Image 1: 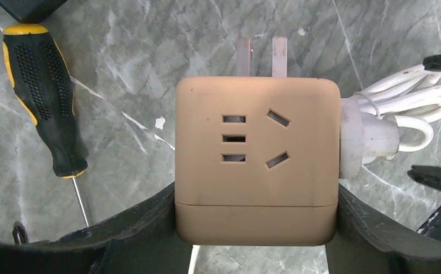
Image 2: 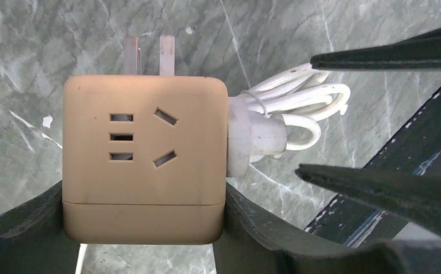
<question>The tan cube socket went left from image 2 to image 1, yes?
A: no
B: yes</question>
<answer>A: no</answer>
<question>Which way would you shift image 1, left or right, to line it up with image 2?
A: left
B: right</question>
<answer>A: left</answer>
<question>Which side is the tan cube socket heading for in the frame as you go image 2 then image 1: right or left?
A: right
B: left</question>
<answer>A: right</answer>
